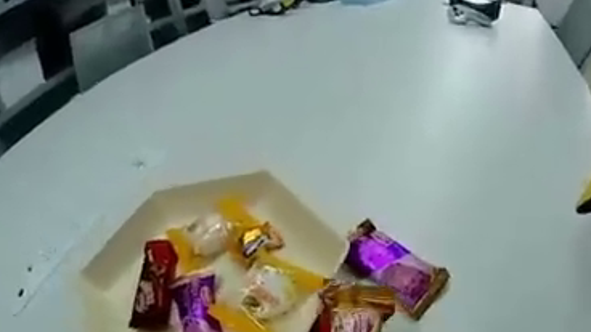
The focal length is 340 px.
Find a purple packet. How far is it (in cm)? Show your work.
Location: (378, 259)
Opposite edges: (350, 233), (435, 297)
Size in the image = sqrt((435 - 350)^2 + (297 - 233)^2) = 106 px
Physical size ≈ 8.0 cm
Depth = focal length * physical size / size in the image = 340 * 8.0 / 106 = 25.7 cm
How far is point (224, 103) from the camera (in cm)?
49.7
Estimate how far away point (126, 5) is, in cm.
171.0
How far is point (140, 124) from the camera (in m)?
0.487
